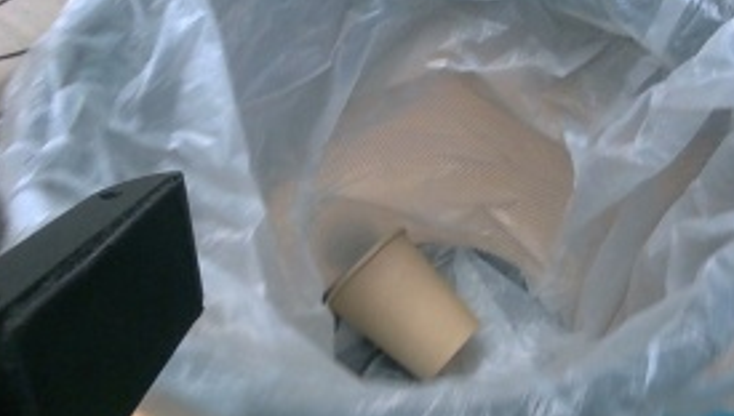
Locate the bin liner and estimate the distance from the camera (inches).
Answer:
(628, 84), 9 inches
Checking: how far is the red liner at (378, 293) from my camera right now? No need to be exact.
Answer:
There isn't a red liner in this view.
